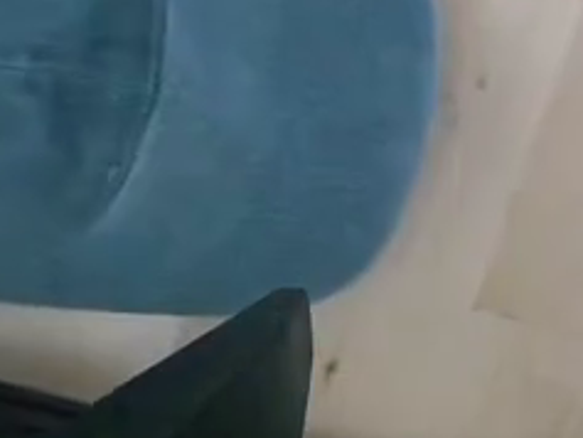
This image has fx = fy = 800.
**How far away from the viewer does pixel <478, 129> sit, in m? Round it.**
0.29 m

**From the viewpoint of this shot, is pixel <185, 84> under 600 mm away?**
yes

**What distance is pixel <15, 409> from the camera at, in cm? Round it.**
32 cm

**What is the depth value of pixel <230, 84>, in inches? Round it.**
10 in

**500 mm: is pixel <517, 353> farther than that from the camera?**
no

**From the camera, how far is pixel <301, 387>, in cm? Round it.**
11 cm

